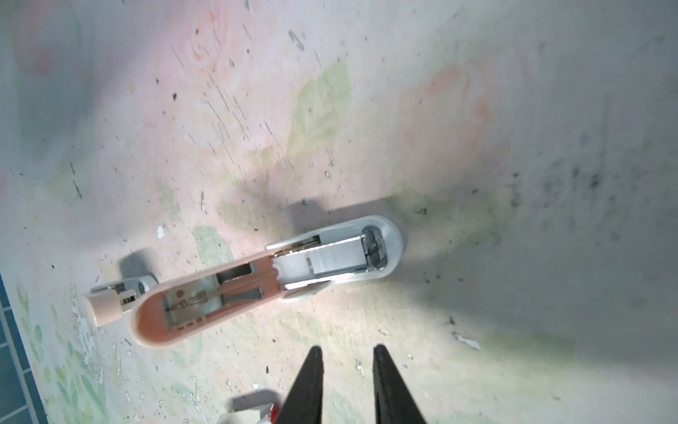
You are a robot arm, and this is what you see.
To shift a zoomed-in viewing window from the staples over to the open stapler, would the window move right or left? Left
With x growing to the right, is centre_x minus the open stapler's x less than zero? No
